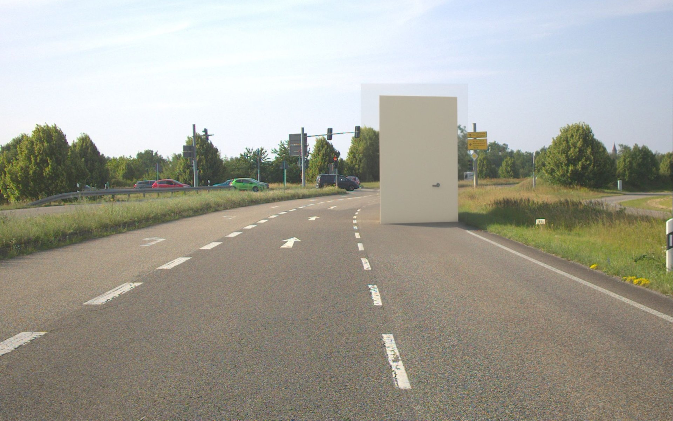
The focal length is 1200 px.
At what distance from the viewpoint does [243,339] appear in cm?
1138

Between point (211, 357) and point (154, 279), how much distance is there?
7.99m

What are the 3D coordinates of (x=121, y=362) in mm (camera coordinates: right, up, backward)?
(-1773, -1294, -10027)

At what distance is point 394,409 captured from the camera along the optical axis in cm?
804

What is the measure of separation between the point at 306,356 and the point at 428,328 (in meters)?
2.28

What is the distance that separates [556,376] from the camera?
9421 mm

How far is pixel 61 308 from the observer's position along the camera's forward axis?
1403 cm

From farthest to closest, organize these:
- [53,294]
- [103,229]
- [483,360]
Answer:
[103,229] → [53,294] → [483,360]

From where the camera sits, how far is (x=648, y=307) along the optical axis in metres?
14.8

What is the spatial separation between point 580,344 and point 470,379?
246cm

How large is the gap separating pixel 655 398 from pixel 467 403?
1393 mm

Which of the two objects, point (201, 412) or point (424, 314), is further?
point (424, 314)

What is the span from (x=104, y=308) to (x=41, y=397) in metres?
5.64

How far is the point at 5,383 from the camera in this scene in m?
8.93

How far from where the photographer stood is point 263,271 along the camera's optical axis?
19.7 metres

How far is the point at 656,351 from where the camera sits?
10.9 meters

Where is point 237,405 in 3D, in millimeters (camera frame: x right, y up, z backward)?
(-653, -1339, -8132)

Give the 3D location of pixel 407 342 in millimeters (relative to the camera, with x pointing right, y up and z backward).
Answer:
(691, -1271, -11255)

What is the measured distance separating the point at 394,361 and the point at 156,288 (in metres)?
7.18

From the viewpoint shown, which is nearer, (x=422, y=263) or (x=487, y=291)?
(x=487, y=291)

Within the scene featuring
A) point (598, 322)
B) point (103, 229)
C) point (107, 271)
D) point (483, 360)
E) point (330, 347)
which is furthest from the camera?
point (103, 229)

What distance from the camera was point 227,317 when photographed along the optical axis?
43.5 ft

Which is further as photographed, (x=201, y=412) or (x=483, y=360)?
(x=483, y=360)
